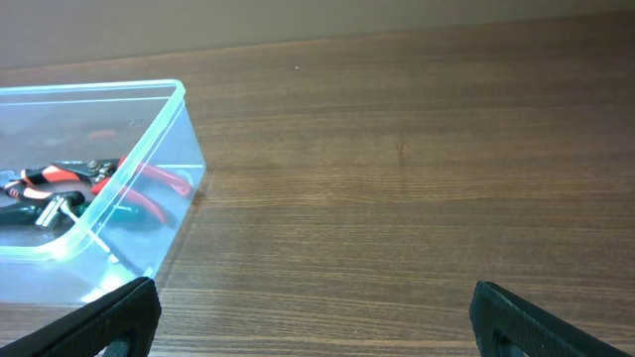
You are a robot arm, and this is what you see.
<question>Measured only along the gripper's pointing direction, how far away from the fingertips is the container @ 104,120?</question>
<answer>Approx. 26.8 centimeters.</answer>
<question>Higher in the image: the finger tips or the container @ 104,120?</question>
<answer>The container @ 104,120 is higher in the image.</answer>
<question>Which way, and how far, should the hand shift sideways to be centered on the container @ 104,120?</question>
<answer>23.0 centimeters left to line up with the container @ 104,120.</answer>
